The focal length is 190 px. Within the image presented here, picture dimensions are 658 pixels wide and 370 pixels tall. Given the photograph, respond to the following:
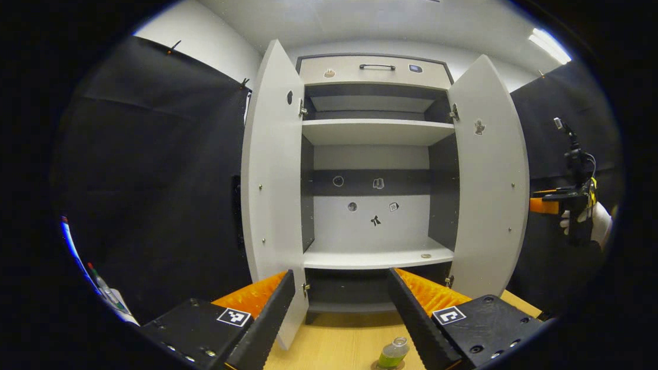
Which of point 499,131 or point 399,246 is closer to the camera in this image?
point 499,131

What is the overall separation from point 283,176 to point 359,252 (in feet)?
1.282

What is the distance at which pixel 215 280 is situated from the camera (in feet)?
2.521

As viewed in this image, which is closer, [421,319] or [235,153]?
[421,319]

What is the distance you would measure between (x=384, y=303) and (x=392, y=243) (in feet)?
0.888

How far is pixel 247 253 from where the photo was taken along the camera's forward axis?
0.823 ft

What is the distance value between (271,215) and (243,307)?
0.245 m

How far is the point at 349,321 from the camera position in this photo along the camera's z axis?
0.566 meters

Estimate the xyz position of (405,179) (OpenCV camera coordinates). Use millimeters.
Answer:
(307, -28, 728)

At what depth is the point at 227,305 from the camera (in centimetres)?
8.0

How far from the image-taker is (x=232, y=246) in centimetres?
92.9

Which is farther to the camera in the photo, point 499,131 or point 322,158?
point 322,158

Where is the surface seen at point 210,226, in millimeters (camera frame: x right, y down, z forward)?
(-615, 235, 820)

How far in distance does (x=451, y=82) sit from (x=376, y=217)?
646mm

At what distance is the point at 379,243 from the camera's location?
2.247 feet

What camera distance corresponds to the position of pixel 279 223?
35.8 cm

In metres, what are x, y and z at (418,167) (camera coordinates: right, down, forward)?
(0.365, -0.082, 0.722)

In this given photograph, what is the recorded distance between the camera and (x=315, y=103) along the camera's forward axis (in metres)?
0.651

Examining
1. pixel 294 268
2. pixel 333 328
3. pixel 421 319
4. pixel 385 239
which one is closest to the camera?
pixel 421 319

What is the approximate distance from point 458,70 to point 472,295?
6.721ft

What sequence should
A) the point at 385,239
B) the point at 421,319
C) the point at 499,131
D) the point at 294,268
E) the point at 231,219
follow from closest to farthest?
the point at 421,319, the point at 499,131, the point at 294,268, the point at 385,239, the point at 231,219

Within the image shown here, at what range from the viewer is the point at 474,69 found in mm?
272

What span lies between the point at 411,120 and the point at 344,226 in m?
0.514
